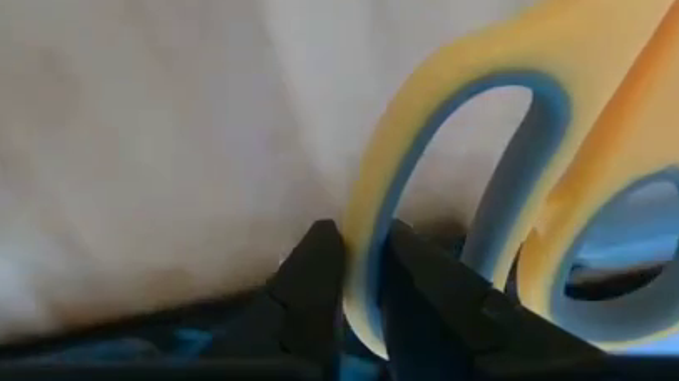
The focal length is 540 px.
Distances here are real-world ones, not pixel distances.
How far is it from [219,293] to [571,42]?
10.88 inches

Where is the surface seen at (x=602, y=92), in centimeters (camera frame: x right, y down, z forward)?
(3.8, -1.4, 8.1)

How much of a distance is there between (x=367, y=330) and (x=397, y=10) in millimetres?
162

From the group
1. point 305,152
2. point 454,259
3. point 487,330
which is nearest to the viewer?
point 487,330

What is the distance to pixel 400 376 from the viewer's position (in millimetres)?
90

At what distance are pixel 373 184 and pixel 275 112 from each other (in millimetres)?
169

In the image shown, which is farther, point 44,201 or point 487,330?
point 44,201

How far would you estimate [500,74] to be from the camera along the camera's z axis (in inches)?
3.03

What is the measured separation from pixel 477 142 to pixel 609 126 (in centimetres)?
18.0

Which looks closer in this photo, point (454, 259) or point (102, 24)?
point (454, 259)

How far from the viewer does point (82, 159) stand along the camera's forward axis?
0.839ft

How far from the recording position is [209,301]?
12.66 inches

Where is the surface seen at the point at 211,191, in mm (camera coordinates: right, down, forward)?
(-66, 0, 273)

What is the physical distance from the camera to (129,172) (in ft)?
0.86

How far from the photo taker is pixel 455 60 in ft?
0.25

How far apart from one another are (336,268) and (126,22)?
0.18 m

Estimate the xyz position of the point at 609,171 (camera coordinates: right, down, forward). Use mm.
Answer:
(45, -3, 93)

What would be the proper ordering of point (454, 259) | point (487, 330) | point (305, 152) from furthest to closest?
point (305, 152) > point (454, 259) > point (487, 330)

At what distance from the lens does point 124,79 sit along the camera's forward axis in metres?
0.23

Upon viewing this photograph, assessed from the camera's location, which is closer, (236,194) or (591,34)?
(591,34)

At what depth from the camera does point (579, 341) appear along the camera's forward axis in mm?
66

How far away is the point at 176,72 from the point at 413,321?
187mm

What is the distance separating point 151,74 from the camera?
233mm
